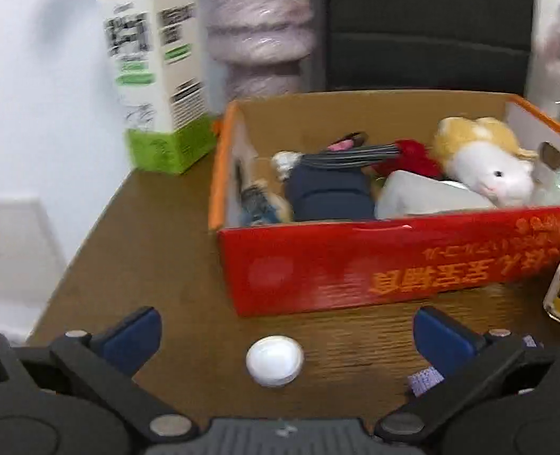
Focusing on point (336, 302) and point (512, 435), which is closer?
point (512, 435)

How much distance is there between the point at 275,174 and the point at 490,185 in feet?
0.684

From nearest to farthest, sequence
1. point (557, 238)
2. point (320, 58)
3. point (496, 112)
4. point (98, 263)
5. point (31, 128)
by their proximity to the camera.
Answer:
point (557, 238), point (98, 263), point (496, 112), point (320, 58), point (31, 128)

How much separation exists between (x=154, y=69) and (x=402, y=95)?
0.843ft

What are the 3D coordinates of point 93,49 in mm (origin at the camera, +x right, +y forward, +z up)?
(-297, 533, 279)

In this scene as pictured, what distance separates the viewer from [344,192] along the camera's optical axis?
30.4cm

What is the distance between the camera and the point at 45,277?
85.1cm

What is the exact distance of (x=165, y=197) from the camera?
0.381 metres

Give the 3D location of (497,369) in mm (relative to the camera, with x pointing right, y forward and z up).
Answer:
(48, 74, -32)

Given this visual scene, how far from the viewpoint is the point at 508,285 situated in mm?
256

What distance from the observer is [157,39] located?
0.329 meters

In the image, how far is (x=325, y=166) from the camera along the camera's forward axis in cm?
33.4

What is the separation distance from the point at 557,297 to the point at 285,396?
189 mm

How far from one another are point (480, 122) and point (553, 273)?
0.190m

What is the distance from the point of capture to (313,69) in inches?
20.22

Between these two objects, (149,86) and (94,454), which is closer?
(94,454)

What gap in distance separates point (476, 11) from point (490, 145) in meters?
0.181

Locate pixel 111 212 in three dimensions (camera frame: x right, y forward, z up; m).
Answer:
(-0.168, 0.370, 0.014)

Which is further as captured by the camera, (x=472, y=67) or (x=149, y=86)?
(x=472, y=67)

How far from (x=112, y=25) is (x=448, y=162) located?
356 millimetres

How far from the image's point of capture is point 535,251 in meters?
0.234

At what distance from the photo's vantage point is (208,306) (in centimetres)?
26.6

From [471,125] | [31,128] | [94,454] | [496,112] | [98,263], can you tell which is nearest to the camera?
[94,454]
